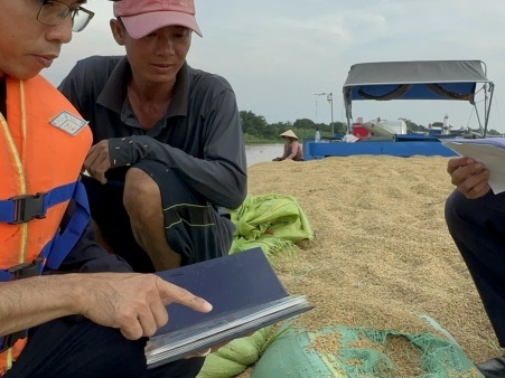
Which is more close to camera, the blue notebook or the man wearing pink cap at (158, 134)?
Answer:
the blue notebook
Next, the distance between the man wearing pink cap at (158, 134) and the blue notebook at (230, 302).
Answer:
roughly 0.83 m
